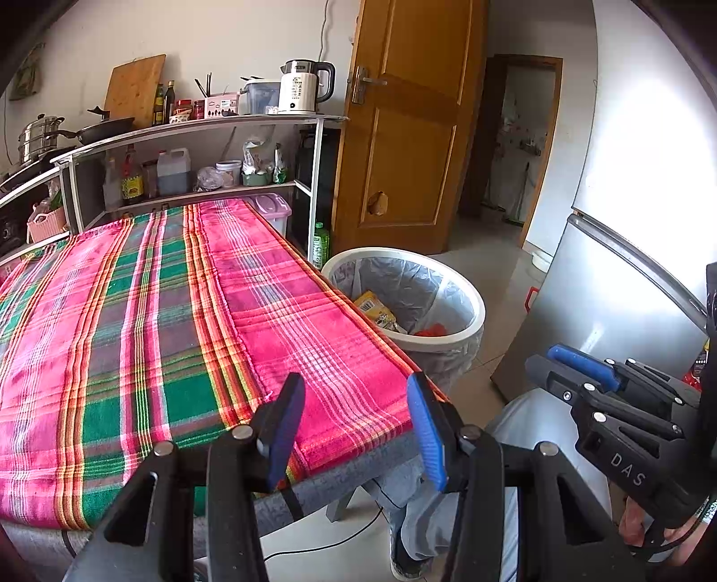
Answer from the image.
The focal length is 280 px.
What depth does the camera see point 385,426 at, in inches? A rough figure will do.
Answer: It's roughly 6 inches from the lens.
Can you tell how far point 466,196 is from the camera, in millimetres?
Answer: Depth: 2505 millimetres.
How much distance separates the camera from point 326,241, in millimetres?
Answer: Roughly 1234 millimetres from the viewpoint.
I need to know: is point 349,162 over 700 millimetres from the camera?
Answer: yes
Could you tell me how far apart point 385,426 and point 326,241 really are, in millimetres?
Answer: Around 1153 millimetres, point to point.
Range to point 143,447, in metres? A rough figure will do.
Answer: Roughly 0.11 metres from the viewpoint.
